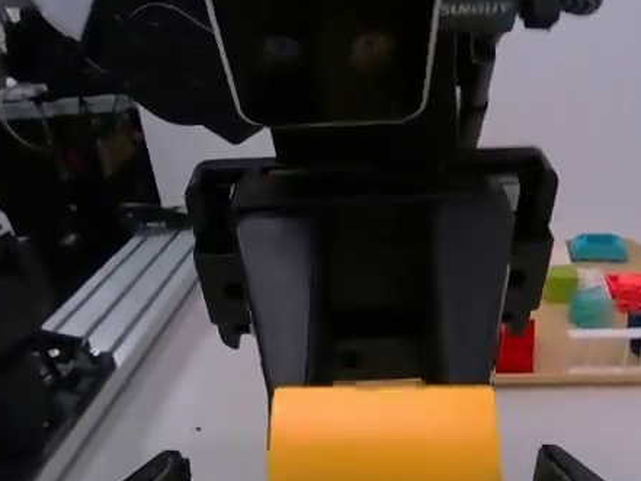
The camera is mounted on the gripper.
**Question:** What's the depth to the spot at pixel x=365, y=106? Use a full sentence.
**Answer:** From where the picture was taken, the spot at pixel x=365, y=106 is about 12.7 cm away.

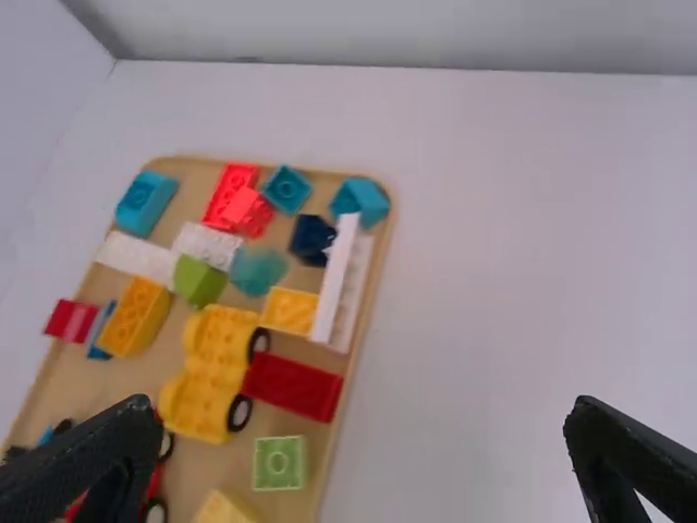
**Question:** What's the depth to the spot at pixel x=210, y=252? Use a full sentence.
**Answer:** From where the picture was taken, the spot at pixel x=210, y=252 is about 36.2 cm away.

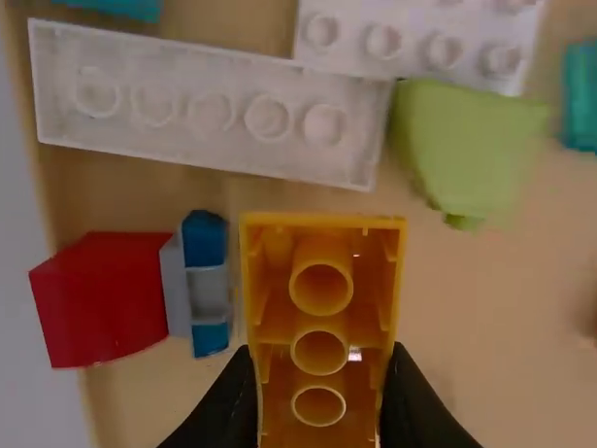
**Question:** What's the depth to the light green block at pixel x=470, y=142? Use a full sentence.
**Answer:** From where the picture was taken, the light green block at pixel x=470, y=142 is about 8.8 cm away.

